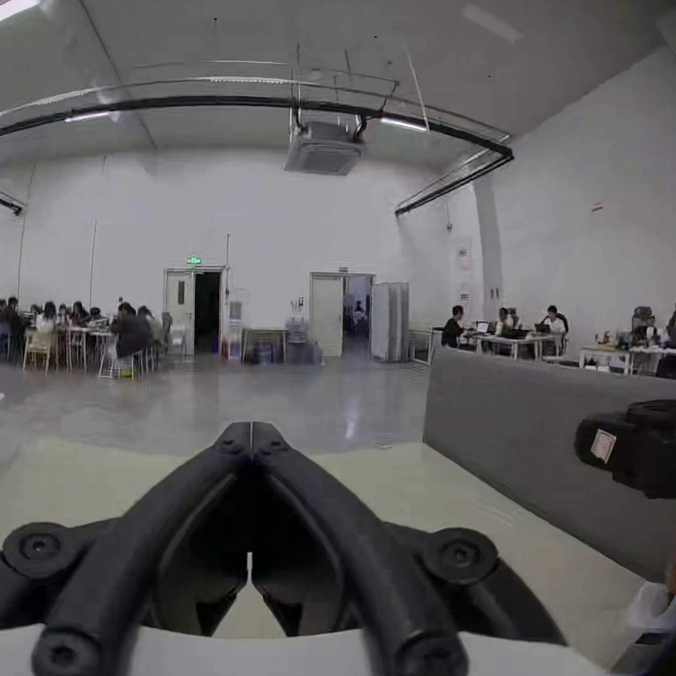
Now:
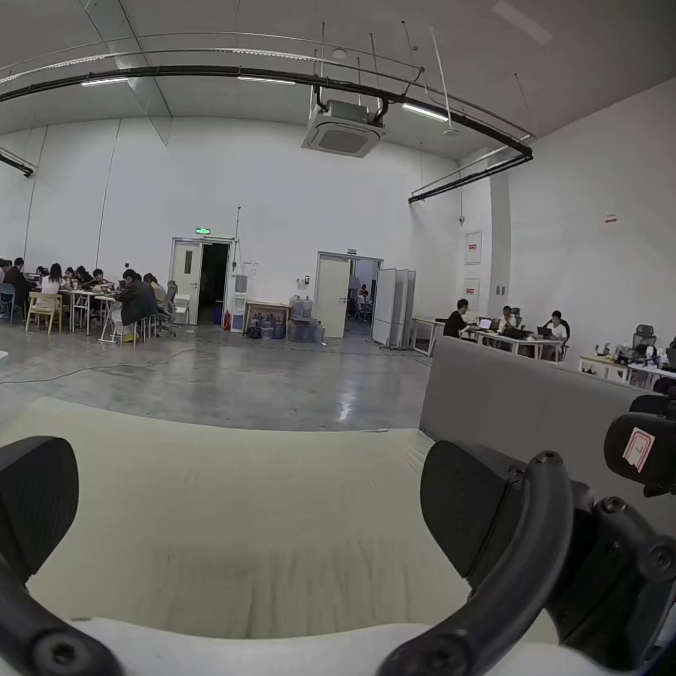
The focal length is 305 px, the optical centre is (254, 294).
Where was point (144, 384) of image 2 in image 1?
[145, 417]
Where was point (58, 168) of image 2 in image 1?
[48, 205]
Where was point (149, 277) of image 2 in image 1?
[144, 310]
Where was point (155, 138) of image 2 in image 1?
[141, 170]
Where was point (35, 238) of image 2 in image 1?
[28, 276]
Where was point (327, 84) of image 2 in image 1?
[305, 106]
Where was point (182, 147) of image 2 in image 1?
[168, 178]
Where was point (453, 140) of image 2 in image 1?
[434, 149]
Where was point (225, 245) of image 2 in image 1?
[217, 273]
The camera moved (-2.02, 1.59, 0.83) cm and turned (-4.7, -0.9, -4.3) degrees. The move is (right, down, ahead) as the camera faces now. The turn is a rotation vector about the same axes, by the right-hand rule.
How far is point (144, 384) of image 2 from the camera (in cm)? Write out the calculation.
Same point in image 1: (145, 417)
Lens distortion: too large to triangulate
Depth: about 308.1 cm
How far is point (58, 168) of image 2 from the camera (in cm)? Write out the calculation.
Same point in image 1: (48, 205)
Lens distortion: too large to triangulate
Depth: about 686.7 cm
